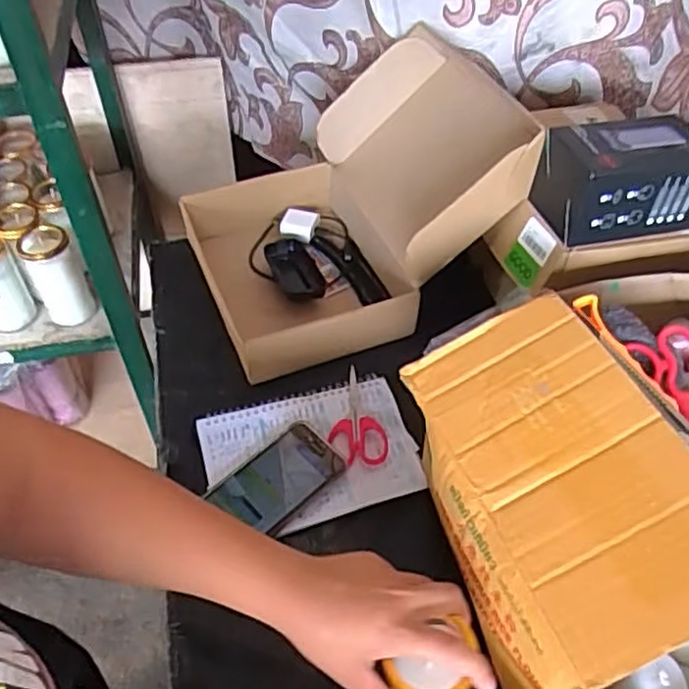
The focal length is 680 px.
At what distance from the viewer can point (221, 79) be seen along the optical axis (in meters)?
1.216

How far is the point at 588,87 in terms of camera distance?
92.2 cm

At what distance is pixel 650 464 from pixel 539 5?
600 millimetres

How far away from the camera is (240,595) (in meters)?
0.446

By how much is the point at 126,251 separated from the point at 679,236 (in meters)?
0.841

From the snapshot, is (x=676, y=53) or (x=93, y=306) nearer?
(x=676, y=53)

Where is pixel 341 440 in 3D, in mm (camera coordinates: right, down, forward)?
(-4, 99, 706)

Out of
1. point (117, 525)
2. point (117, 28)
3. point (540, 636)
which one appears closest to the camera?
point (117, 525)

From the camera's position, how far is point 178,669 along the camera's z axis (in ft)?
1.872

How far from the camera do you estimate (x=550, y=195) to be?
70.3 centimetres

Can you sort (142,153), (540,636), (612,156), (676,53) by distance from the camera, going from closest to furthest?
1. (540,636)
2. (612,156)
3. (676,53)
4. (142,153)

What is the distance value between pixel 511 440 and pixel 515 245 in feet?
0.921

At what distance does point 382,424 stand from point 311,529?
137mm

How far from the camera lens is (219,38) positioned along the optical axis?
1121 mm

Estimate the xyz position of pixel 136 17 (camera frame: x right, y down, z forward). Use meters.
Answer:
(-0.353, -0.557, 1.164)

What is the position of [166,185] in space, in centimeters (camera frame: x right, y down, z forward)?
(-35.3, -31.4, 135.6)

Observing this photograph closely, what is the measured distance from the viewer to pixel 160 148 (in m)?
1.287

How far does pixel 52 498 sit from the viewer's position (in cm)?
37.9

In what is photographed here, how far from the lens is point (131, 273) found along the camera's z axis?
3.723ft

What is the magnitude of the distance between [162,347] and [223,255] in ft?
0.522

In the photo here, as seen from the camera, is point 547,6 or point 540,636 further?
point 547,6

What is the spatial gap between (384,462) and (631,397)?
0.265 m

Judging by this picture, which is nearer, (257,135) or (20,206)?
(20,206)
